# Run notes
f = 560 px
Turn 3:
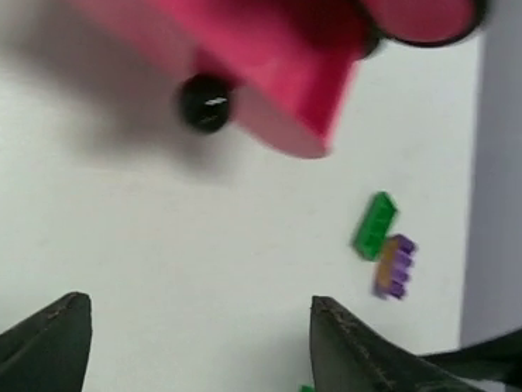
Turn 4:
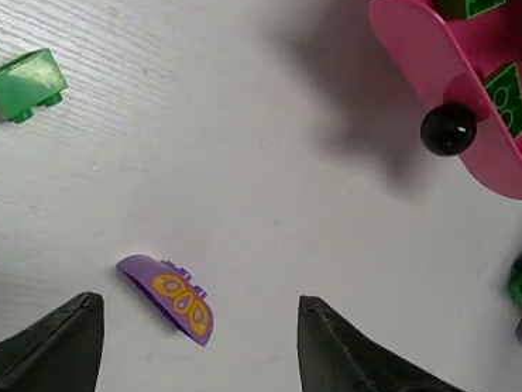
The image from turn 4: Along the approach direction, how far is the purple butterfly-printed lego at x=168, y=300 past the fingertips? 89mm
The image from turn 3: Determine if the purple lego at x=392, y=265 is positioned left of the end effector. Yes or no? no
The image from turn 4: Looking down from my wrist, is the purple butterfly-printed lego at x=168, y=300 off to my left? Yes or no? yes
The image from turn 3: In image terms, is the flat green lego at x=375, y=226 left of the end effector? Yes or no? no
